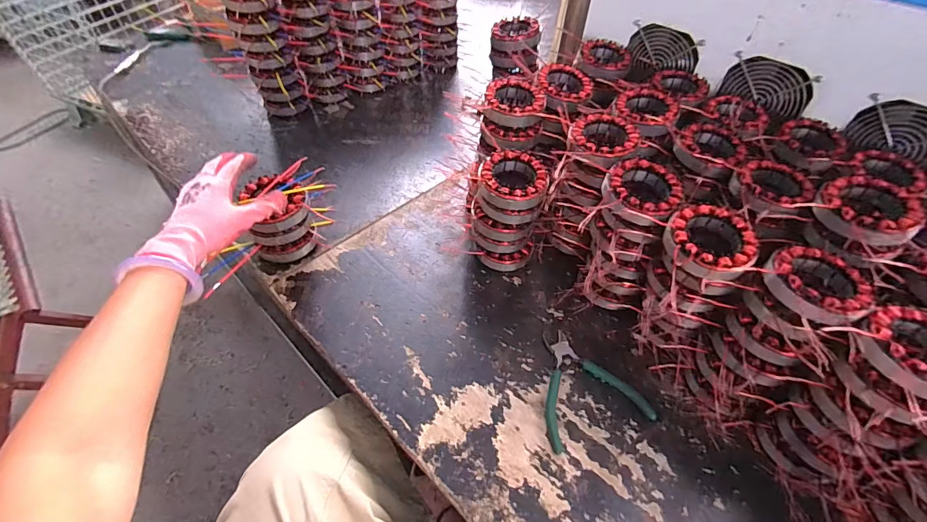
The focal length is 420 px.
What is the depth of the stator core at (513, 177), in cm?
53.9
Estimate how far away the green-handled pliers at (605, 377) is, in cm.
51.6
